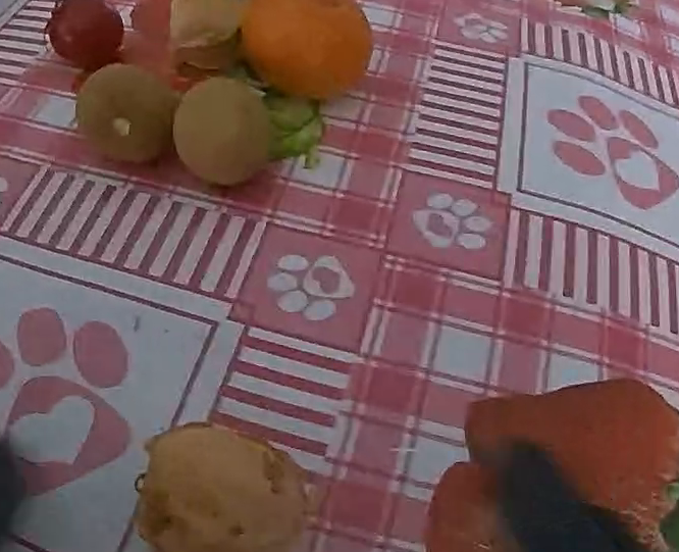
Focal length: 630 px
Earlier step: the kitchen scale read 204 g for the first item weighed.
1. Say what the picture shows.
Several fruit- and vegetable-like items lie on a red and white tablecloth patterned with checks, stripes and paw prints, with dark gripper parts at the lower edges.
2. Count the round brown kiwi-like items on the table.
There are two round brown kiwi-like items.
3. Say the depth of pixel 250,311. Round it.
6 inches
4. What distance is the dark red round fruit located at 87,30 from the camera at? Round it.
7 inches
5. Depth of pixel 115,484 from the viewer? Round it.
5 inches
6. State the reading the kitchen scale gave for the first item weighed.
204 g
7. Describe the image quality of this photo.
The photo is rather dim and soft, with blur around the dark shape at the lower right.
